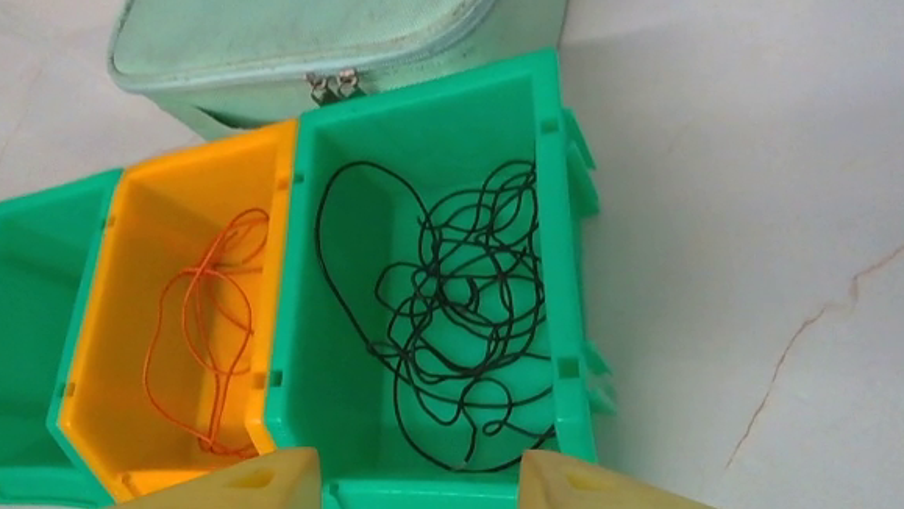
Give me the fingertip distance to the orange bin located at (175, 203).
29.4 centimeters
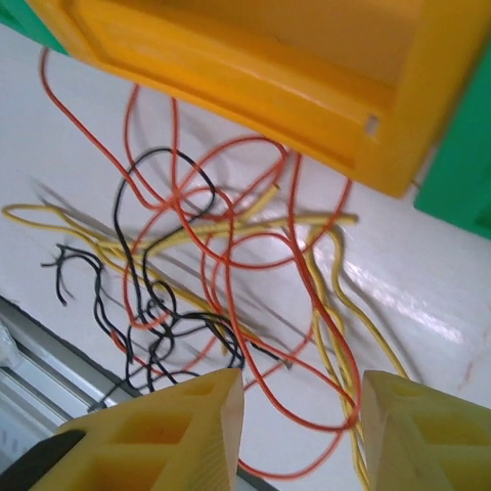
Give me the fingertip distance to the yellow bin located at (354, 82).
7.6 centimeters
